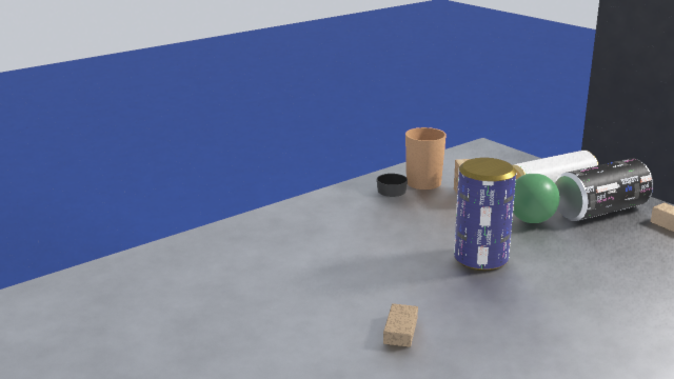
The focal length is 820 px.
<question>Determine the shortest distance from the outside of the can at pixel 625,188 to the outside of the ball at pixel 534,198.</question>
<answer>about 0.9 centimetres</answer>
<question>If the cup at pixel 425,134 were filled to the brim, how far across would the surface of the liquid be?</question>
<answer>about 5.5 centimetres</answer>
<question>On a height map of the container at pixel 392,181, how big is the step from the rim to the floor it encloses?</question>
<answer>about 1.4 centimetres</answer>
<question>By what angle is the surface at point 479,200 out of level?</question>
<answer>about 90°</answer>
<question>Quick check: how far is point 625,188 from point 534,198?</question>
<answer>about 13.2 centimetres</answer>
